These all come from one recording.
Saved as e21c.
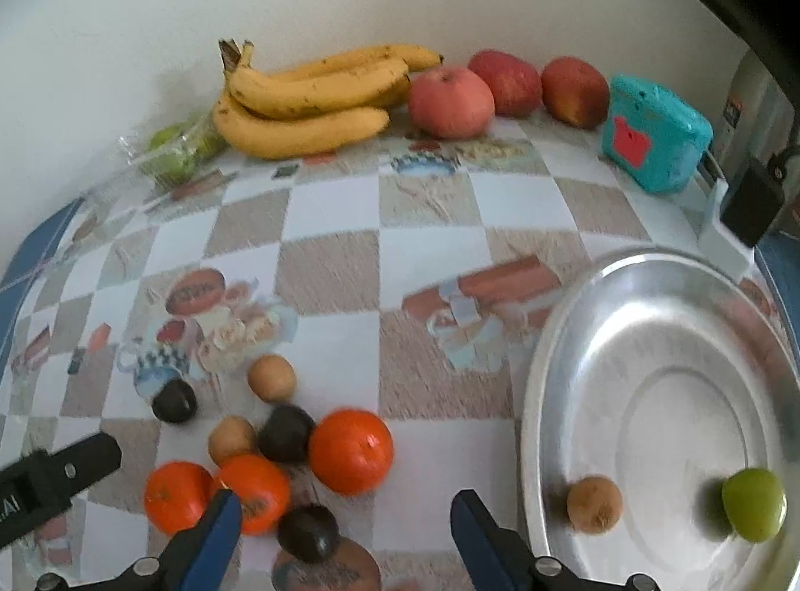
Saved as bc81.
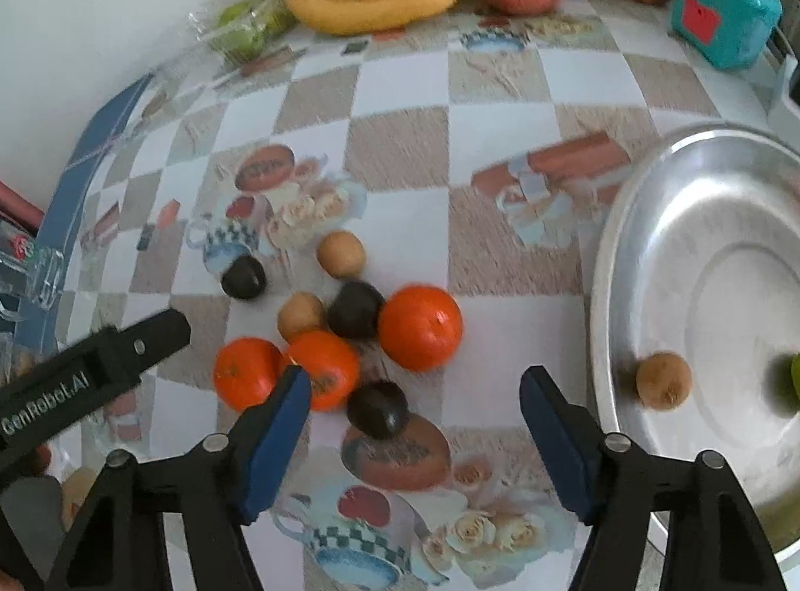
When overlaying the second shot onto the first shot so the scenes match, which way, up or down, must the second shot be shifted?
down

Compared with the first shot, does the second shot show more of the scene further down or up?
down

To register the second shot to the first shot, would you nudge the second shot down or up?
down

